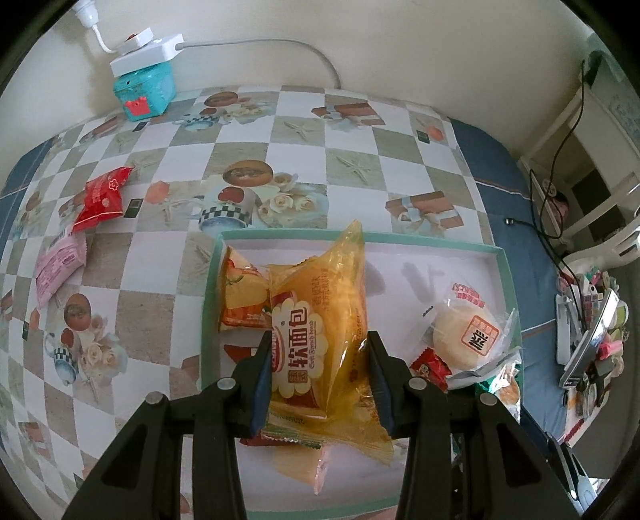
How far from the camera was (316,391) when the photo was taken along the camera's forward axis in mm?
91

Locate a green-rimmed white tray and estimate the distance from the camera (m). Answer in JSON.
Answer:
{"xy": [400, 238], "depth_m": 0.204}

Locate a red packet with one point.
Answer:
(102,196)

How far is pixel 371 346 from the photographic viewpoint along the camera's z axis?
10.3 cm

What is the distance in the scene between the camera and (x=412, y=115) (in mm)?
310

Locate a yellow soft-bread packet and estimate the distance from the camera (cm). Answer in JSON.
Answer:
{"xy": [320, 312], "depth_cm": 9.8}

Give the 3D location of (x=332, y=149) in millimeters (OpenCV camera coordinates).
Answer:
(16, -147, 262)

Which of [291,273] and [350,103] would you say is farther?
[350,103]

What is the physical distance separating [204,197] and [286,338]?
0.614ft

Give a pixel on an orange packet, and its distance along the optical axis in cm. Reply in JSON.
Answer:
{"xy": [240, 296], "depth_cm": 15.6}

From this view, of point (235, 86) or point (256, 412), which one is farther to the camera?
point (235, 86)

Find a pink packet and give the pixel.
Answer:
(60,264)

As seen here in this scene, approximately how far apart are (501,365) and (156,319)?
0.260 m

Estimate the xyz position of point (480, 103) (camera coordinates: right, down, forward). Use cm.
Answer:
(30.8, -32.6, 30.5)

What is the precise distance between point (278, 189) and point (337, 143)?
0.102 metres

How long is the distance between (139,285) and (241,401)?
0.179 m

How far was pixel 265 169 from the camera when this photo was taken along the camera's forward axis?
0.782 feet

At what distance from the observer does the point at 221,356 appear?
0.171 meters

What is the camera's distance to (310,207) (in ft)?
0.753

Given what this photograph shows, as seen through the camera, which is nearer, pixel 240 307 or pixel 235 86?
pixel 240 307

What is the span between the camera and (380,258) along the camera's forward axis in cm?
22.1

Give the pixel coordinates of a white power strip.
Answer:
[148,55]

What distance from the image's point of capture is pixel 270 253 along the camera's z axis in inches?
7.97
